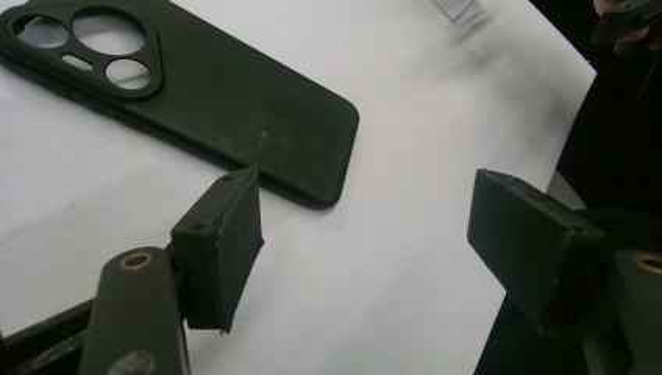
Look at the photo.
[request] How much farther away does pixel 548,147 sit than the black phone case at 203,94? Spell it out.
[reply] sixteen centimetres
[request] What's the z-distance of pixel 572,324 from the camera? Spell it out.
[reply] seven centimetres
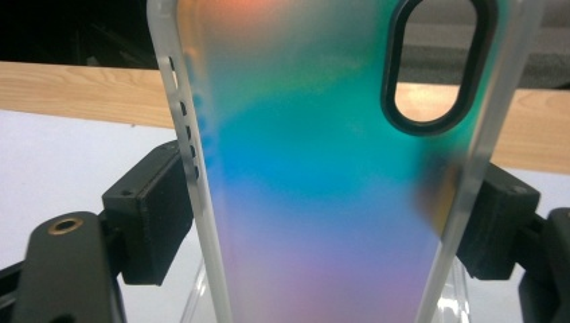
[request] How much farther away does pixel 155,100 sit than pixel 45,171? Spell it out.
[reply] six centimetres
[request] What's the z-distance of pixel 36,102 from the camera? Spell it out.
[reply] thirty-seven centimetres
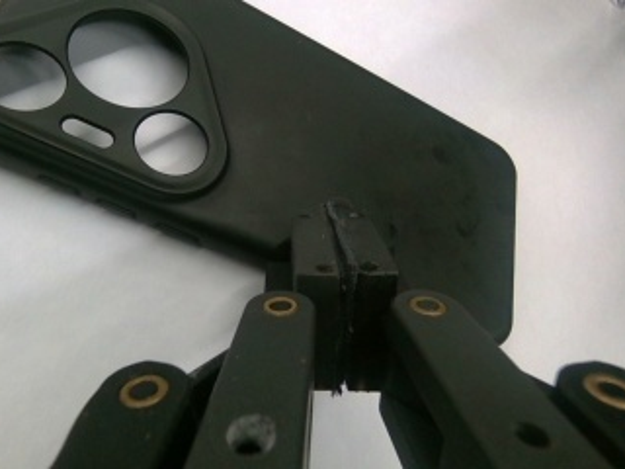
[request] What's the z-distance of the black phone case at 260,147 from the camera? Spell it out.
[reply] ten centimetres
